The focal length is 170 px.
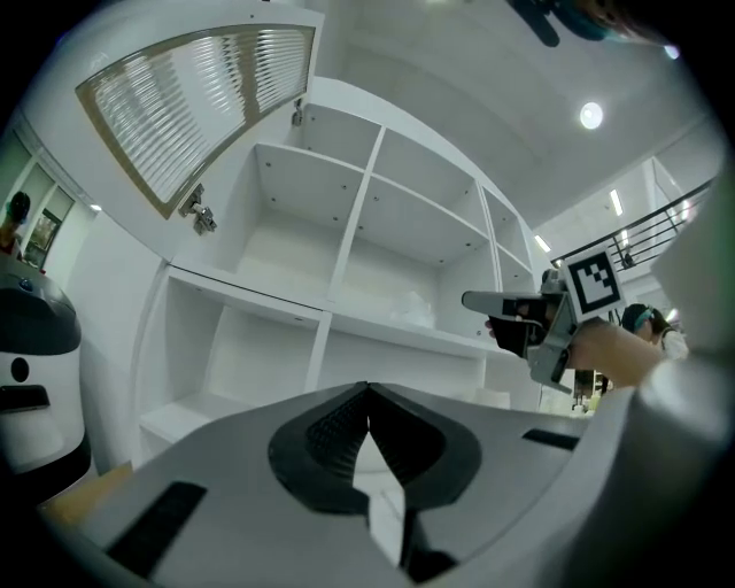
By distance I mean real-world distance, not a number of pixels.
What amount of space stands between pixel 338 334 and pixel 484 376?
64.5cm

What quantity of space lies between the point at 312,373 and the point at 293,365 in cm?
24.1

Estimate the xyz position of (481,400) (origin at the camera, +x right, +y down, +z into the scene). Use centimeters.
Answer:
(37.1, 34.0, 45.0)

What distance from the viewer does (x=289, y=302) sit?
0.23 metres

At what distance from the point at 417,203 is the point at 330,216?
26.7 centimetres

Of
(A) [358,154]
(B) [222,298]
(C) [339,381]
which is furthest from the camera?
(A) [358,154]

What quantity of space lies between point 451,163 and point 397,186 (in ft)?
1.24

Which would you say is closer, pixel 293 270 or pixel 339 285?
pixel 339 285

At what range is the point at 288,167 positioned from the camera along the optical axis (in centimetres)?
35.2

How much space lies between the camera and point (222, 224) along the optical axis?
30.2 cm

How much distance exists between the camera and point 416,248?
582mm

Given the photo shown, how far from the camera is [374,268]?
0.58 meters

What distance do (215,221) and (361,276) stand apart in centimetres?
41.8

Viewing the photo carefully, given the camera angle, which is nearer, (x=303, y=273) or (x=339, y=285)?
(x=339, y=285)

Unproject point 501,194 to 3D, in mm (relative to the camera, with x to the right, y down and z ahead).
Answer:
(1257, -943, 1250)

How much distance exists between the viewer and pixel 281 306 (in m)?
0.23

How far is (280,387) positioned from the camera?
39.5 cm

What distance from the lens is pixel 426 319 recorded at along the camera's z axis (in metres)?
0.37

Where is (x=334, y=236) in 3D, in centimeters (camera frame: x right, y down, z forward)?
(-10.7, -19.8, 55.8)

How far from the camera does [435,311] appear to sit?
0.62 meters

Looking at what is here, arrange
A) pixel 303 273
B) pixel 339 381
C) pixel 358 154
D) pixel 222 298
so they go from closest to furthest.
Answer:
pixel 222 298 → pixel 339 381 → pixel 303 273 → pixel 358 154

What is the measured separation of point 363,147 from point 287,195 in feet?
1.18

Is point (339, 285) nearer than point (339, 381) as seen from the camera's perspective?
Yes
